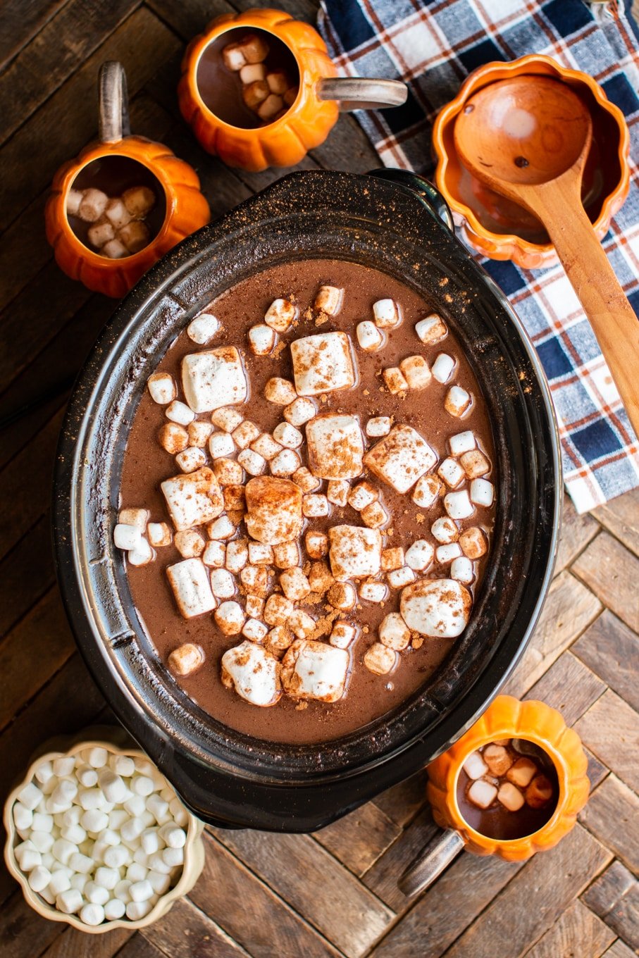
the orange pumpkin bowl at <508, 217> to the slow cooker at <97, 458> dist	27.0 cm
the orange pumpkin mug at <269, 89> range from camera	65.9 cm
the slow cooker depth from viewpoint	59.2 cm
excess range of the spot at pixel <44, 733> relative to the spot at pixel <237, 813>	14.2 cm
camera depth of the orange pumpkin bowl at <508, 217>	66.7 cm
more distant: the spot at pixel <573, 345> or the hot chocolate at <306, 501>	the spot at pixel <573, 345>
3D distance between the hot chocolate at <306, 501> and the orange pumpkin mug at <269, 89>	23.8 cm
